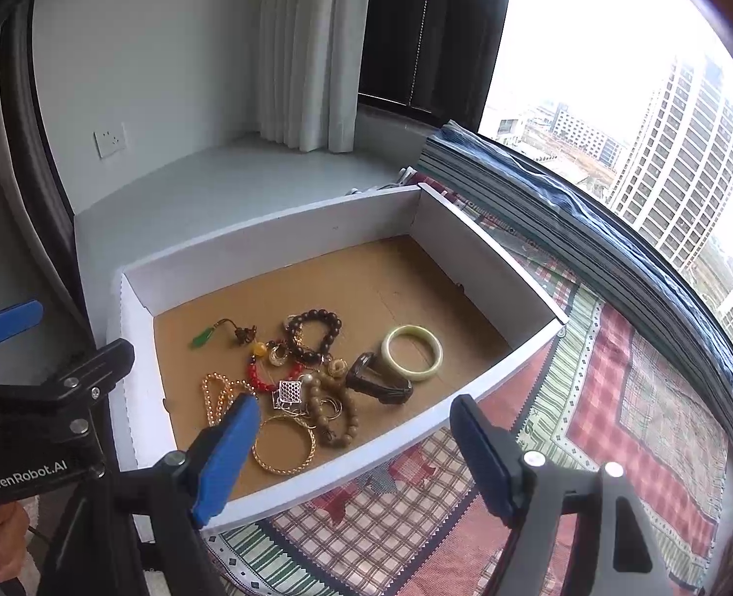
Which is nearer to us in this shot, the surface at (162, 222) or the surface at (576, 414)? the surface at (576, 414)
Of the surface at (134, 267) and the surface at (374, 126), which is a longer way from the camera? the surface at (374, 126)
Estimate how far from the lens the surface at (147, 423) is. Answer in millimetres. about 210 mm
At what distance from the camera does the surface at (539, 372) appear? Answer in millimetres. about 379 mm
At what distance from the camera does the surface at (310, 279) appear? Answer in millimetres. about 435 mm
